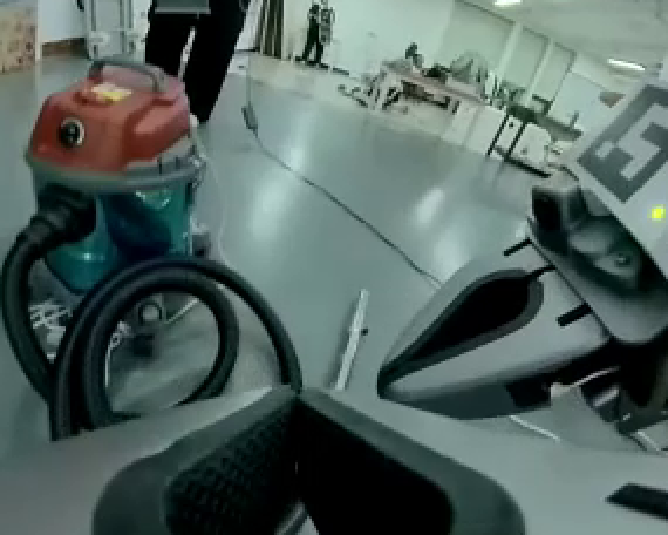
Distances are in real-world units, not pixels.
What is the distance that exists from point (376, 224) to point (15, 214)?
119.5 cm

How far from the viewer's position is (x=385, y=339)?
2.829 feet

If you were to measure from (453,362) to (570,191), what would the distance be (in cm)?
9.9

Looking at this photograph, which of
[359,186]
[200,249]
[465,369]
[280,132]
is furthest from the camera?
[280,132]

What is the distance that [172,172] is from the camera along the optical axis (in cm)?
51.3

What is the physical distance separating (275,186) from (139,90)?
86.1cm

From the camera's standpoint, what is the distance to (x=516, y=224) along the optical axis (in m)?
1.893

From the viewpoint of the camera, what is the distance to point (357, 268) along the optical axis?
1.073 meters

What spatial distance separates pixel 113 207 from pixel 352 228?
0.872 meters

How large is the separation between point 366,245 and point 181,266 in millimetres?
765

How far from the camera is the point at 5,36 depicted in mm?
1351

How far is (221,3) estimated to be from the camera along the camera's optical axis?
1.233 meters

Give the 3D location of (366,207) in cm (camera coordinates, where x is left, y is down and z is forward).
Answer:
(-13.7, -24.3, 143.6)

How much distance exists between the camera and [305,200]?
1.326 m

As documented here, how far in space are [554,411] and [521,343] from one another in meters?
0.898

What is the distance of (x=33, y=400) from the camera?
1.502 ft

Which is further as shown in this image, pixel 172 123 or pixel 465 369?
pixel 172 123

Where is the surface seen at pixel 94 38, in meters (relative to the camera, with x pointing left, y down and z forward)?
(1.929, -1.833, 2.115)

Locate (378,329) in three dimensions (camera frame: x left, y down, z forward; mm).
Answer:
(-111, 154, 884)

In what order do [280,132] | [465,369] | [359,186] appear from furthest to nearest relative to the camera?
[280,132], [359,186], [465,369]

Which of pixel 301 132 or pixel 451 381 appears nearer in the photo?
pixel 451 381

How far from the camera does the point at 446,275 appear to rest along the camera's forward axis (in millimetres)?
1192

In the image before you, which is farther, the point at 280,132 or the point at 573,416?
the point at 280,132
